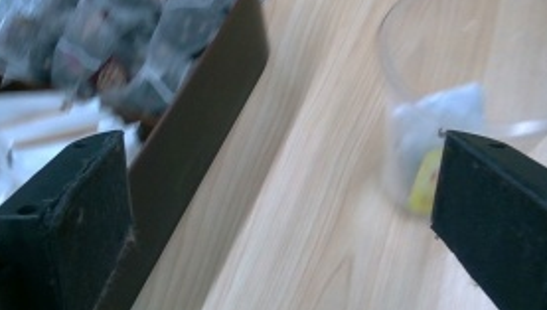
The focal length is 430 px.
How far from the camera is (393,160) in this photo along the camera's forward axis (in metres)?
0.206

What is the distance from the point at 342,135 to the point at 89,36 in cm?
14.4

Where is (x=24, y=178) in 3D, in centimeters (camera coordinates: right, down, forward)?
(-11.5, 1.1, 19.2)

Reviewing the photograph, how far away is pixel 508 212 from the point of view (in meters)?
0.079

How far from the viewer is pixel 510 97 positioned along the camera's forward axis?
24.5 centimetres

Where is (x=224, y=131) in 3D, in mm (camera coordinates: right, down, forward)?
(-29, -13, 246)

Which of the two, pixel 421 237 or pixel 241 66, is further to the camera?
pixel 241 66

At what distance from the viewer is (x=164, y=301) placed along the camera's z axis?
20.6 centimetres

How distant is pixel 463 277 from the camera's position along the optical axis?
0.647ft

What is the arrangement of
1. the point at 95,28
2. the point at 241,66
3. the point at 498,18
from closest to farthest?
1. the point at 95,28
2. the point at 241,66
3. the point at 498,18

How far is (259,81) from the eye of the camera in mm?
273

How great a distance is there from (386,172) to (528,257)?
0.499 ft

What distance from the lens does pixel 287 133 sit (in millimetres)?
250

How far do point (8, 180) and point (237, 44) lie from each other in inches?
5.16

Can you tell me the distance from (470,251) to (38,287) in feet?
0.270

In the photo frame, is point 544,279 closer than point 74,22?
Yes

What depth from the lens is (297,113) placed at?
0.256 metres

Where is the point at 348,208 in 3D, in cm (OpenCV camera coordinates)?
(3.8, 2.7, 22.1)

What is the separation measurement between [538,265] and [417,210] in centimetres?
14.3

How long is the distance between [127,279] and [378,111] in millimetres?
162

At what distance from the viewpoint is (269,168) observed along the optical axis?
9.40 inches

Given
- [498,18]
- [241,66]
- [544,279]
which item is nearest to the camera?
[544,279]
